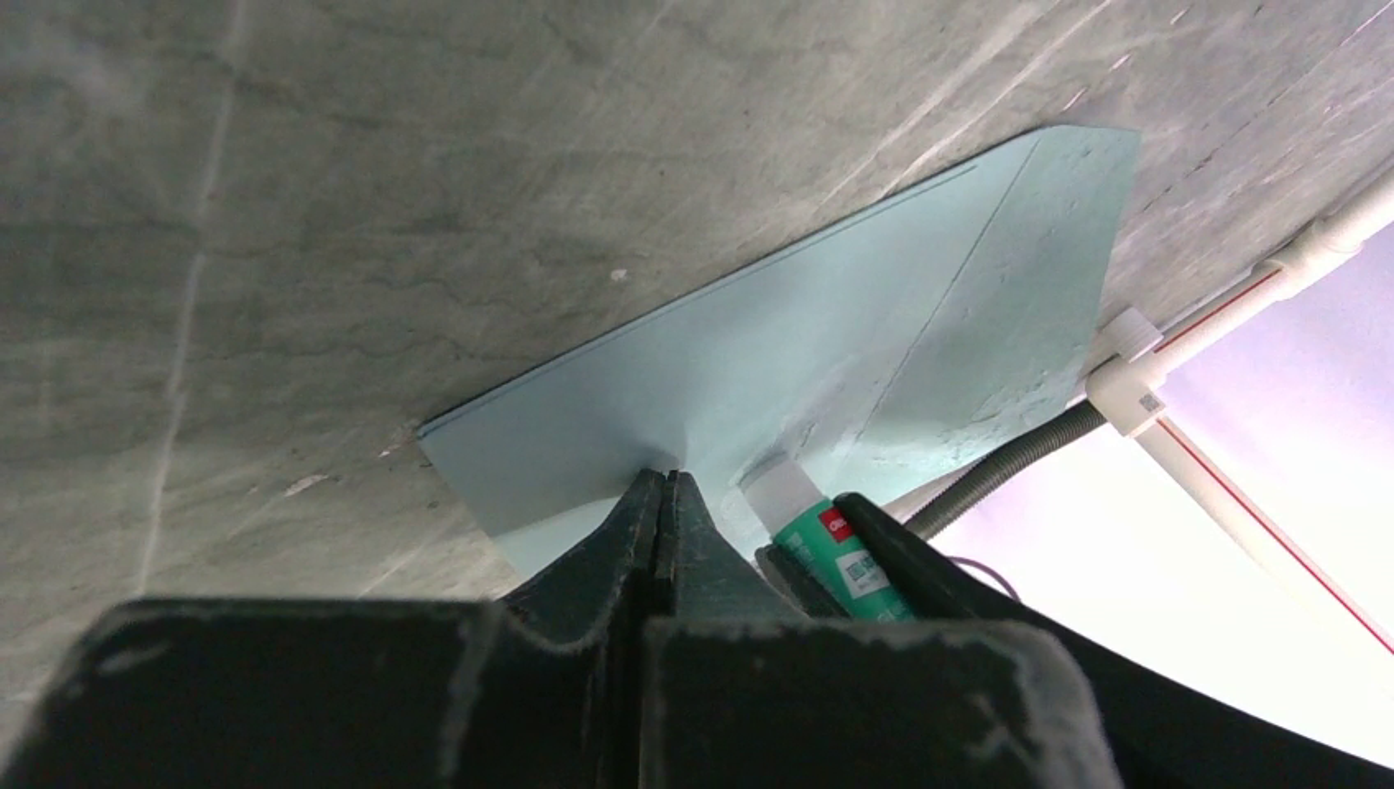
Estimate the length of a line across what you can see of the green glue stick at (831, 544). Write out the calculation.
Actual size: about 1.6 cm
Endpoints: (804, 568), (851, 529)
Apparent size = sqrt((851 - 804)^2 + (568 - 529)^2) = 61 px
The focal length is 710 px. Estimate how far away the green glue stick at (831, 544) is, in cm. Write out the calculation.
Depth = focal length * actual size / apparent size = 710 * 1.6 / 61 = 18.6 cm
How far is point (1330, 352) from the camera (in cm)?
66.9
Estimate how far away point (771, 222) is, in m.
0.10
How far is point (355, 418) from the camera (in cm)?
8.0
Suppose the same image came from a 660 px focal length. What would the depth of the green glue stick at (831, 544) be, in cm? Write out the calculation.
Depth = focal length * actual size / apparent size = 660 * 1.6 / 61 = 17.3 cm
